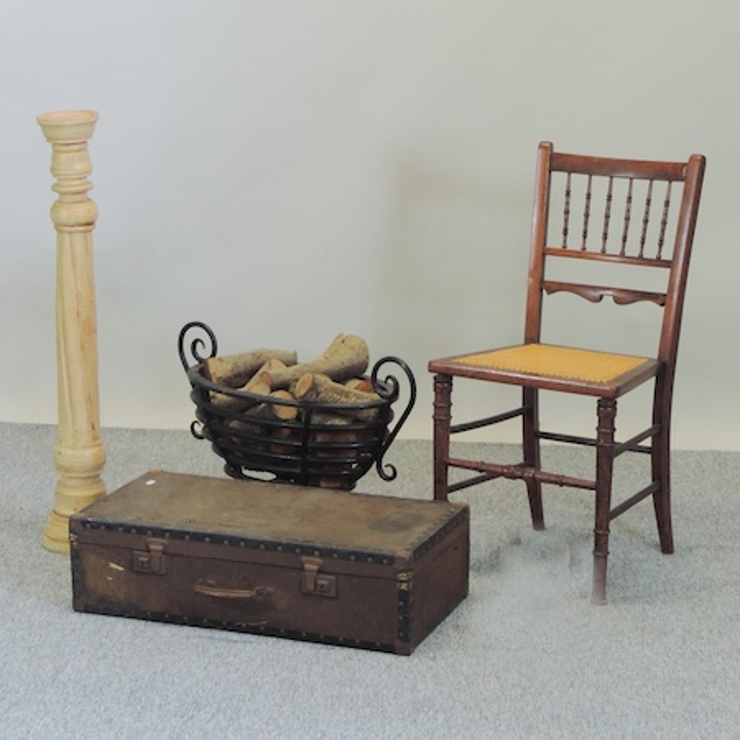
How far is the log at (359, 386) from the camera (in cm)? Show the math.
Edges: (344, 385), (375, 391)
Physical size: about 7.3 cm
Size in the image = sqrt((375 - 344)^2 + (391 - 385)^2) = 32 px
Focal length: about 1540 px
Distance = focal length * physical size / size in the image = 1540 * 7.3 / 32 = 351.3 cm
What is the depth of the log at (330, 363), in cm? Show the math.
Edges: (267, 382), (368, 348)
Physical size: about 25.2 cm
Size in the image = sqrt((368 - 267)^2 + (382 - 348)^2) = 107 px
Distance = focal length * physical size / size in the image = 1540 * 25.2 / 107 = 362.7 cm
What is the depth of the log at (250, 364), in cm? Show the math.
Edges: (203, 375), (297, 358)
Physical size: about 22.6 cm
Size in the image = sqrt((297 - 203)^2 + (375 - 358)^2) = 96 px
Distance = focal length * physical size / size in the image = 1540 * 22.6 / 96 = 362.5 cm
